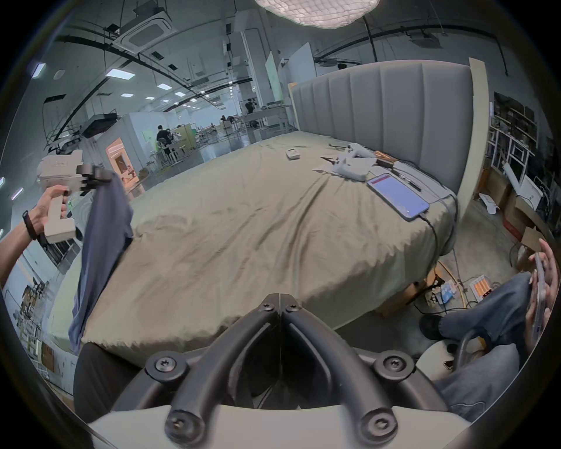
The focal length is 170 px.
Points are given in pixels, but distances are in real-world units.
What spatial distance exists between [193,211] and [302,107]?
93.6 cm

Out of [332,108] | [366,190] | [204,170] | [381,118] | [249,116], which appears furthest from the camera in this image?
[249,116]

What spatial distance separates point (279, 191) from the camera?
1.449 feet

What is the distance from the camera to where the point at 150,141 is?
4.793 metres

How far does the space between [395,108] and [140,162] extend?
7.781m

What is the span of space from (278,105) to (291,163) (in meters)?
3.360

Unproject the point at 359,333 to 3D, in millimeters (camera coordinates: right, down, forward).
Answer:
(323, 444, 536)

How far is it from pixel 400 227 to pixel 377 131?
0.436 meters

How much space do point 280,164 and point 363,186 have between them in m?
0.337

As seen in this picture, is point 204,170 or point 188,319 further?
point 204,170

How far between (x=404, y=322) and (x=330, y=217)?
2.106 feet

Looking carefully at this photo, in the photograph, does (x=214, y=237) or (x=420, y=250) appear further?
(x=214, y=237)

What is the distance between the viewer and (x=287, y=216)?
35.0 cm

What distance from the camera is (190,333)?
18.5 cm

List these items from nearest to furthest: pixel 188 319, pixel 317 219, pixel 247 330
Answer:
1. pixel 247 330
2. pixel 188 319
3. pixel 317 219

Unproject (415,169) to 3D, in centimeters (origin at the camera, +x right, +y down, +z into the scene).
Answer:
(41.4, -16.8, 38.2)

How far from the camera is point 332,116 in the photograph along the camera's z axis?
68.3 cm

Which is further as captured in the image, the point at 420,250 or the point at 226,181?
the point at 226,181

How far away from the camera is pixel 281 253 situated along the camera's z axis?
274 millimetres

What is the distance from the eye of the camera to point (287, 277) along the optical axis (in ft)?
0.774

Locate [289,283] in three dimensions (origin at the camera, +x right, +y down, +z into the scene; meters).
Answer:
(0.012, 0.084, 0.228)

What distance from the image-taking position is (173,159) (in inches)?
188.02

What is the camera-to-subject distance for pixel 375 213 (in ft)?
0.980
